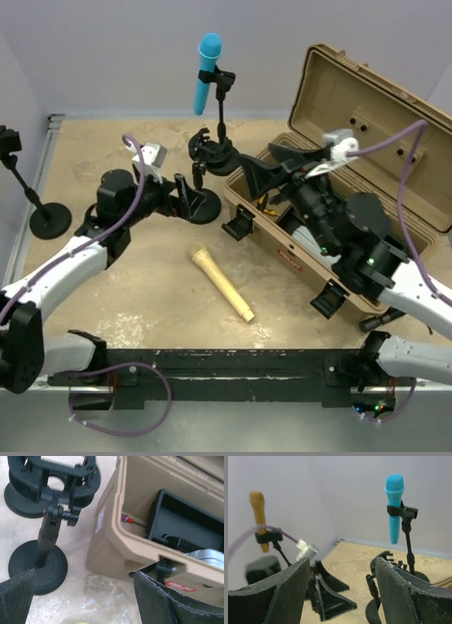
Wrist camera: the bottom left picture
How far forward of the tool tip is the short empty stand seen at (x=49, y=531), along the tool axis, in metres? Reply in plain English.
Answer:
The approach depth from the fingertips to the short empty stand seen at (x=49, y=531) is about 0.063 m.
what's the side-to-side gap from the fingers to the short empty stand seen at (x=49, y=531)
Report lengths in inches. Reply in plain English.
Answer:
Relative to the jaws, the side-to-side position of the short empty stand seen at (x=49, y=531) is 1.7 in left.
